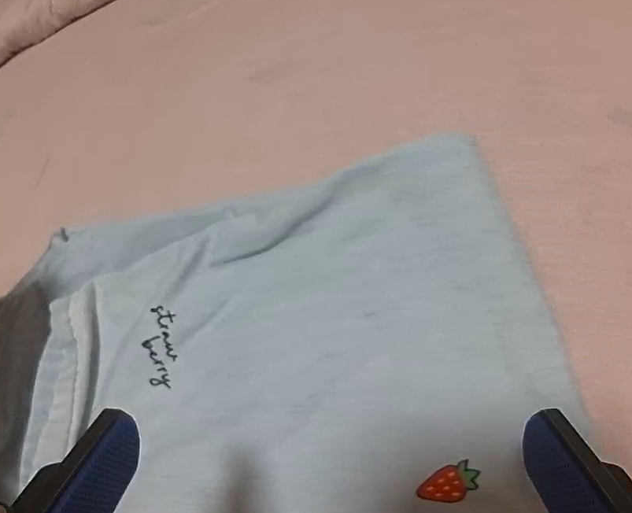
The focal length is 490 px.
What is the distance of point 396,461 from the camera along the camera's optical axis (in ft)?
0.504

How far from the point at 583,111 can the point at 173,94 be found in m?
0.293

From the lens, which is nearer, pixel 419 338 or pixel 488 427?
pixel 488 427

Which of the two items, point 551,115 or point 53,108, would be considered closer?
point 551,115

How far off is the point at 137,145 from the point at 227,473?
251 mm

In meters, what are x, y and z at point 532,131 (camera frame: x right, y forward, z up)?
(0.108, 0.222, 0.063)

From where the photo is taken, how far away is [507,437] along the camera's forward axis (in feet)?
0.477

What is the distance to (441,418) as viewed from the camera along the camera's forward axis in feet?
0.516

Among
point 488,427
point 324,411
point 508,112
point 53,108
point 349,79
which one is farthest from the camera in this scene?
point 53,108

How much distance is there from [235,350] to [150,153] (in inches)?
7.22

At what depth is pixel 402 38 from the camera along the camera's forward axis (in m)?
0.304

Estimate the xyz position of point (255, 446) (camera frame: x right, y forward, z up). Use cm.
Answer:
(-2.3, 17.2, -7.1)

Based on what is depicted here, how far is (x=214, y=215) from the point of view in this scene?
0.237 meters

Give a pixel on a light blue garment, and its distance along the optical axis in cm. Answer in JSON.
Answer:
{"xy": [337, 326], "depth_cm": 19.2}

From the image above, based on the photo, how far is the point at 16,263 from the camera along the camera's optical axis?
30.7 cm

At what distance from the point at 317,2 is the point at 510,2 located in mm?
163

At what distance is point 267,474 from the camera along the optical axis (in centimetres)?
16.4

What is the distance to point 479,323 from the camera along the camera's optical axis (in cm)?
17.3
